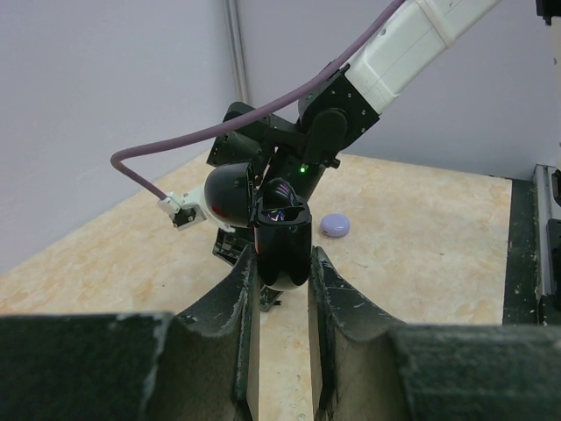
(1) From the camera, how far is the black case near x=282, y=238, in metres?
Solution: Roughly 0.119 m
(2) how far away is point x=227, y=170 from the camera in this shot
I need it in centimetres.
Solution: Roughly 12.2 cm
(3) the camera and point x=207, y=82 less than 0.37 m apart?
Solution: No
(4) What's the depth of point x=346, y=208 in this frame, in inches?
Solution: Roughly 25.1 in
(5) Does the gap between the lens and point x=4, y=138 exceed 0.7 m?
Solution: No
